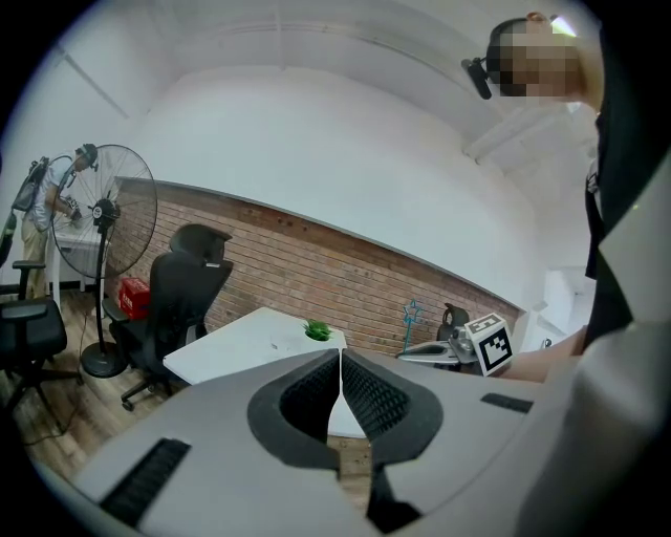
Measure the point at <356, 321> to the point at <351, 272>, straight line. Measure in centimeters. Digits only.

37.6

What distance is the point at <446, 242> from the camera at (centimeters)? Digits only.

112.3

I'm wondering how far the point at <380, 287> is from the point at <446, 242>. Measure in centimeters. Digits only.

65.8

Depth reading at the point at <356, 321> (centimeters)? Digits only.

116.0

